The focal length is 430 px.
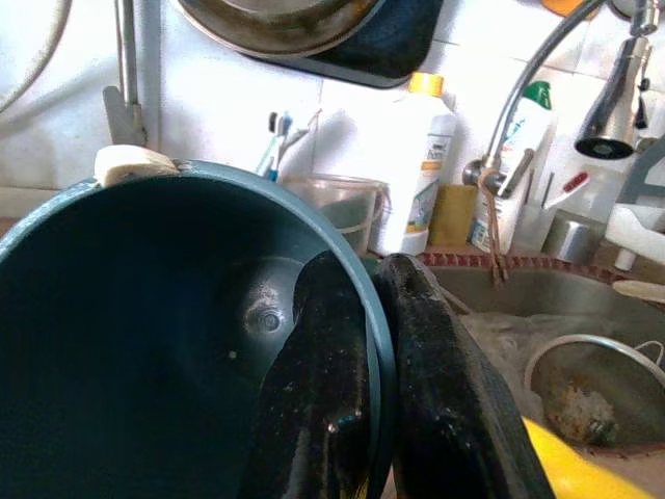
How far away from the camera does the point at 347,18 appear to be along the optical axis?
0.436m

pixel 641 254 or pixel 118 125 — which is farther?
pixel 641 254

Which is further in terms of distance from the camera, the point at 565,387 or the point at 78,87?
the point at 565,387

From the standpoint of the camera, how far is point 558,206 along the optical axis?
0.651 meters

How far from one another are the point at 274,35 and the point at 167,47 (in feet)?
0.399

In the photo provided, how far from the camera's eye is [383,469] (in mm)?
66

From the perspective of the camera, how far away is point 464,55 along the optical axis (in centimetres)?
56.5

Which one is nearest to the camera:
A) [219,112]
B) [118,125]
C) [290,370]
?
[290,370]

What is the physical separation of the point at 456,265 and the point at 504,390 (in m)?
0.543

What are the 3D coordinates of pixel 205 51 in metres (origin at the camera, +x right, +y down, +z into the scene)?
(-0.146, -0.218, 0.467)

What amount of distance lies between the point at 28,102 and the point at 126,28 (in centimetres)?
13.2

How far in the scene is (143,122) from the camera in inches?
18.41

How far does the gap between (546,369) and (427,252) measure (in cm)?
21.9

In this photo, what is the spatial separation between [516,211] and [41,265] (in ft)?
2.027

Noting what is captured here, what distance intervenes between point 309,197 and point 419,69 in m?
0.220

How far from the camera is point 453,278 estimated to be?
1.905 feet

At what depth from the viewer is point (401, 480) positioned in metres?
0.061

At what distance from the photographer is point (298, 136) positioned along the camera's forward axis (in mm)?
457

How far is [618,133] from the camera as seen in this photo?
1.267 feet

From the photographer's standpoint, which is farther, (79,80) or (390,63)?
(390,63)

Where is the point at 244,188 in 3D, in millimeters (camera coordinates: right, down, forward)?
(-16, -10, 73)

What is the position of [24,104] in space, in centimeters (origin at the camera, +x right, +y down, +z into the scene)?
(-32.2, -14.8, 43.3)

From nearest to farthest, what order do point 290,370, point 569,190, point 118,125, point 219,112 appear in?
point 290,370 < point 118,125 < point 219,112 < point 569,190
